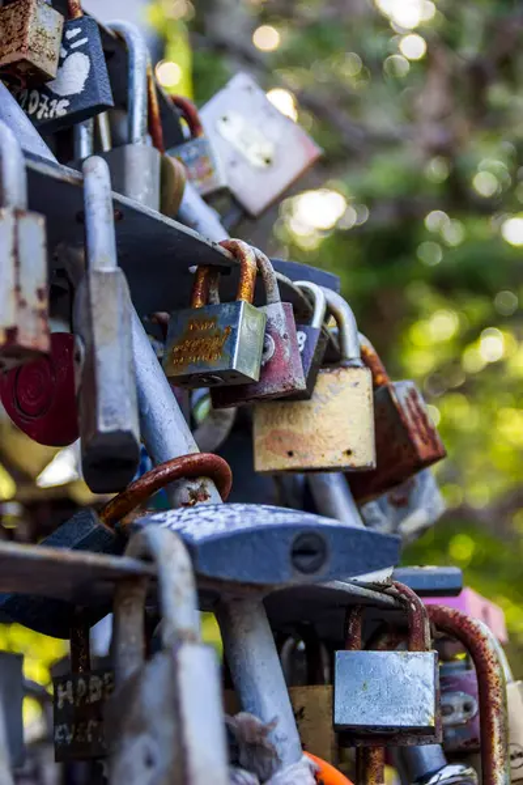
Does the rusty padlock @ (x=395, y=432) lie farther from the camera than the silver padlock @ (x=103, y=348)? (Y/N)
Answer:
Y
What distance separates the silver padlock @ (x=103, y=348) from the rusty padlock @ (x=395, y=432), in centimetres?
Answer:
Roughly 29.9 cm
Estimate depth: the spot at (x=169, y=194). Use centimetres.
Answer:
Roughly 80.4 cm
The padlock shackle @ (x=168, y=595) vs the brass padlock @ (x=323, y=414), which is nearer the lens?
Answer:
The padlock shackle
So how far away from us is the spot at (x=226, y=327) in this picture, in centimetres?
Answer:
Roughly 66.2 cm
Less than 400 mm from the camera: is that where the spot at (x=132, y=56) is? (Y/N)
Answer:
N
